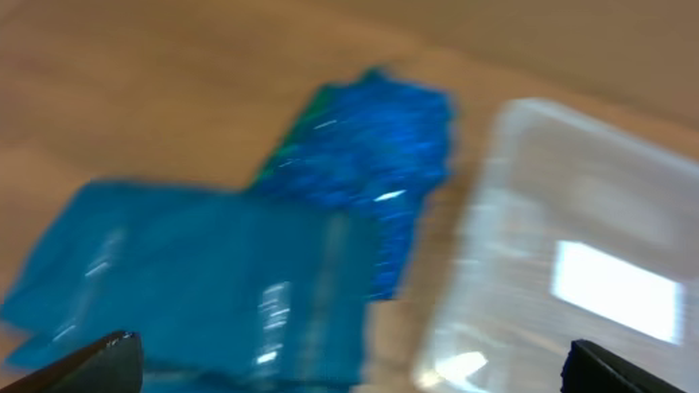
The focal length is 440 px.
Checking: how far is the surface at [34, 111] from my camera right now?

49.6 cm

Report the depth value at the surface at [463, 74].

60.2 cm

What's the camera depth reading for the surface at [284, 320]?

35.3 cm

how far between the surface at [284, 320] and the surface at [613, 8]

52.4 cm

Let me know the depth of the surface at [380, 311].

42.7 cm

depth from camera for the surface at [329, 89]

50.8 cm

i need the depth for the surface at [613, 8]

52.5 cm

